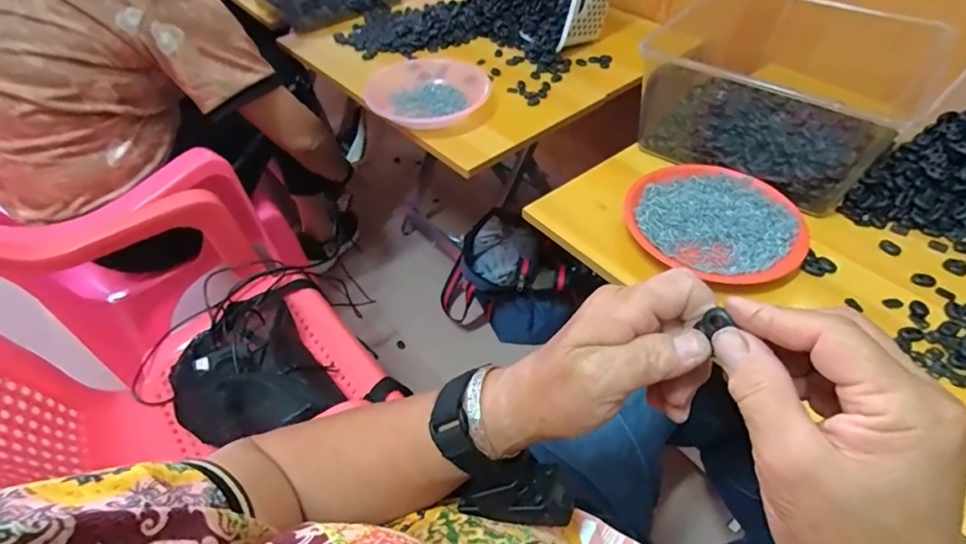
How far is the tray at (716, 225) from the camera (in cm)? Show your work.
Opposite edges: (627, 191), (805, 258)
Real size ≈ 22.3 cm
Size in the image = √((805 - 627)² + (258 - 191)²) = 190 px
Focal length ≈ 490 px
Depth = focal length × real size / size in the image = 490 × 22.3 / 190 = 57.5 cm
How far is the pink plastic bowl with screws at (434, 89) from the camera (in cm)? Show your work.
Opposite edges: (362, 93), (490, 93)
Real size ≈ 21.1 cm
Size in the image = 490 - 362 = 128 px
Depth = focal length × real size / size in the image = 490 × 21.1 / 128 = 80.8 cm
